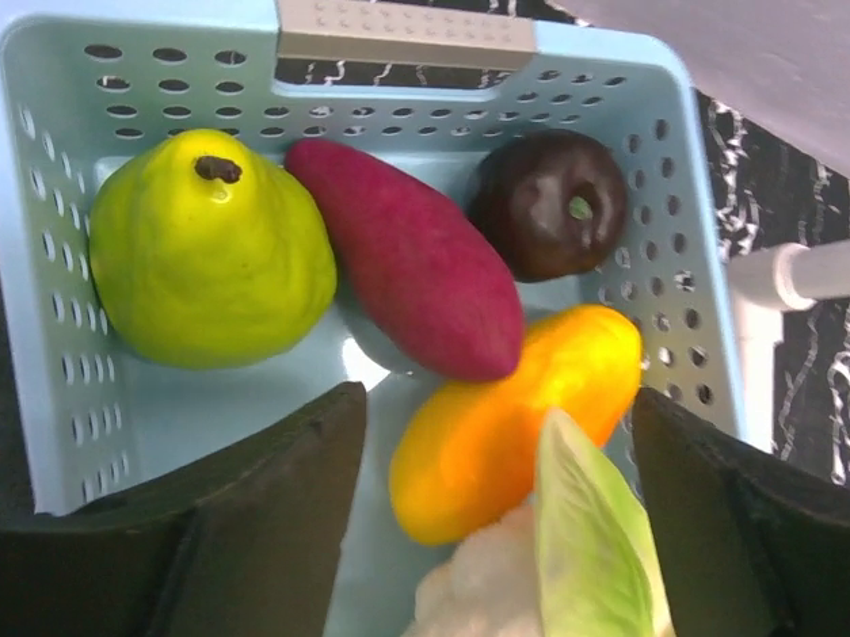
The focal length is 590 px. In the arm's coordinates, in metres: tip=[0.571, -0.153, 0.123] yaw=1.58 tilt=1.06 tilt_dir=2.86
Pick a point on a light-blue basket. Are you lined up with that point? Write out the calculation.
Light-blue basket: pixel (37, 271)
Spot straight below the gripper: (385, 399)
Offset right in the image: about -0.104 m
Offset up in the image: about 0.029 m
Image right, in the arm's axes = (cos(yaw), sin(yaw)) = (cos(1.58), sin(1.58)) = (-0.009, 1.000)
Image up, in the arm's axes = (-sin(yaw), cos(yaw)) = (-1.000, -0.009)
Move = offset right * image right + offset up * image up = -0.104 * (-0.009, 1.000) + 0.029 * (-1.000, -0.009) = (-0.028, -0.104) m
Target = tip + move = (0.571, -0.153) + (-0.028, -0.104) = (0.543, -0.257) m
Length of the move = sqrt((-0.028)^2 + (-0.104)^2) = 0.108 m
Lined up (within 0.02 m)? 0.108 >= 0.02, so no
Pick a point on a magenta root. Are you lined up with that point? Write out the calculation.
Magenta root: pixel (410, 258)
Spot straight below the gripper: (385, 399)
Offset right in the image: about -0.009 m (measured parallel to the ground, though from here the point appears right of the landing spot)
Offset up in the image: about 0.046 m
Image right, in the arm's axes = (cos(yaw), sin(yaw)) = (cos(1.58), sin(1.58)) = (-0.009, 1.000)
Image up, in the arm's axes = (-sin(yaw), cos(yaw)) = (-1.000, -0.009)
Move = offset right * image right + offset up * image up = -0.009 * (-0.009, 1.000) + 0.046 * (-1.000, -0.009) = (-0.046, -0.009) m
Target = tip + move = (0.571, -0.153) + (-0.046, -0.009) = (0.525, -0.162) m
Length of the move = sqrt((-0.046)^2 + (-0.009)^2) = 0.047 m
Lined up (within 0.02 m)? 0.047 >= 0.02, so no
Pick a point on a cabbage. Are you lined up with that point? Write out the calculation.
Cabbage: pixel (579, 556)
Spot straight below the gripper: (385, 399)
Offset right in the image: about 0.033 m
Offset up in the image: about -0.044 m
Image right, in the arm's axes = (cos(yaw), sin(yaw)) = (cos(1.58), sin(1.58)) = (-0.009, 1.000)
Image up, in the arm's axes = (-sin(yaw), cos(yaw)) = (-1.000, -0.009)
Move = offset right * image right + offset up * image up = 0.033 * (-0.009, 1.000) + (-0.044) * (-1.000, -0.009) = (0.044, 0.033) m
Target = tip + move = (0.571, -0.153) + (0.044, 0.033) = (0.615, -0.120) m
Length of the move = sqrt(0.044^2 + 0.033^2) = 0.055 m
Lined up (within 0.02 m)? 0.055 >= 0.02, so no
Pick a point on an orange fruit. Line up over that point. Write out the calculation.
Orange fruit: pixel (511, 420)
Spot straight below the gripper: (385, 399)
Offset right in the image: about 0.028 m
Offset up in the image: about -0.007 m
Image right, in the arm's axes = (cos(yaw), sin(yaw)) = (cos(1.58), sin(1.58)) = (-0.009, 1.000)
Image up, in the arm's axes = (-sin(yaw), cos(yaw)) = (-1.000, -0.009)
Move = offset right * image right + offset up * image up = 0.028 * (-0.009, 1.000) + (-0.007) * (-1.000, -0.009) = (0.007, 0.028) m
Target = tip + move = (0.571, -0.153) + (0.007, 0.028) = (0.578, -0.125) m
Length of the move = sqrt(0.007^2 + 0.028^2) = 0.029 m
Lined up before the move (within 0.02 m)? 0.029 >= 0.02, so no
